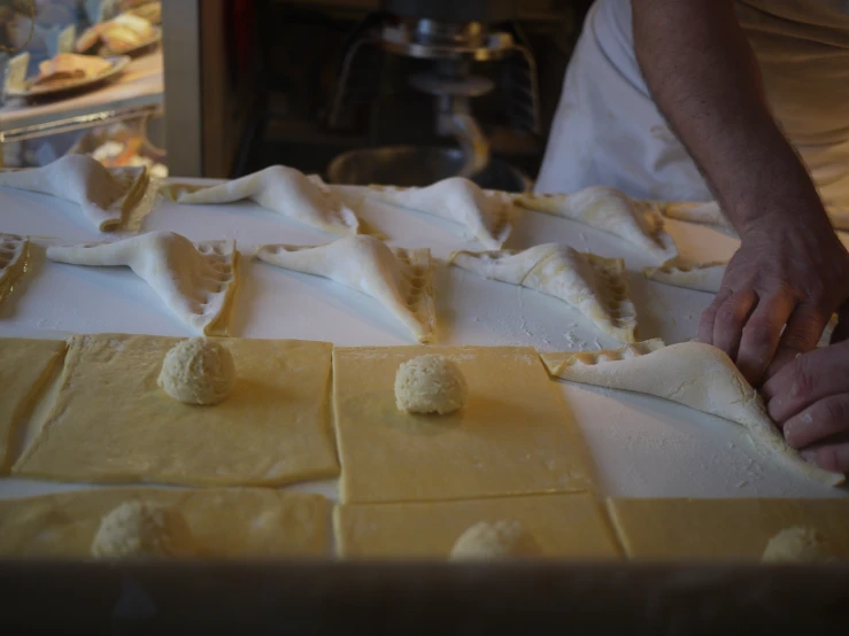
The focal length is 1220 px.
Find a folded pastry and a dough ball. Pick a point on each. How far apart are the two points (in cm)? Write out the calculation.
Folded pastry: at (278, 198), depth ≈ 107.1 cm
Dough ball: at (141, 533), depth ≈ 69.7 cm
Gap across the image ≈ 23.1 cm
Depth gap = 107.1 − 69.7 = 37.4 cm
Distance = √(gap across the image² + depth gap²) = √(23.1² + 37.4²) = 44.0 cm
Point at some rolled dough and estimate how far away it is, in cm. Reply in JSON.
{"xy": [178, 433], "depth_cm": 79.3}
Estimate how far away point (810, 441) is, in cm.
82.0
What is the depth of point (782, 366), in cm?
86.0
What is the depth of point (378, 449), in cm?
79.8
